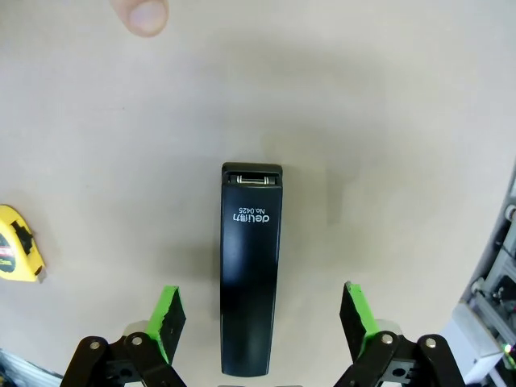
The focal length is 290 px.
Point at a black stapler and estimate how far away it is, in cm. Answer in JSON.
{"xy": [251, 267], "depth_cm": 13.4}
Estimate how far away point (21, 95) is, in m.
0.14
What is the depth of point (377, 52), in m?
0.14
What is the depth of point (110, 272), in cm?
18.5
